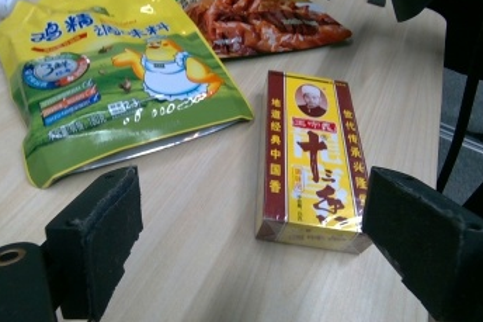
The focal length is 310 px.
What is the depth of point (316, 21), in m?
0.301
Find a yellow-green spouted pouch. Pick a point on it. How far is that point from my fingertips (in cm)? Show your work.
Where the fingertips would meet: pixel (253, 181), depth: about 11.2 cm
Yellow-green spouted pouch: pixel (111, 80), depth: about 19.3 cm
Ahead = object depth - fingertip depth = 19.3 - 11.2 = 8.1 cm
Right of the fingertips: about -8.3 cm
Down from the fingertips: about -5.9 cm
Straight-line distance = sqrt(ahead^2 + right^2 + down^2) = sqrt(8.1^2 + (-8.3)^2 + (-5.9)^2) = 13.0 cm
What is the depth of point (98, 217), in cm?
6.8
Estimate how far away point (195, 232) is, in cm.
16.3
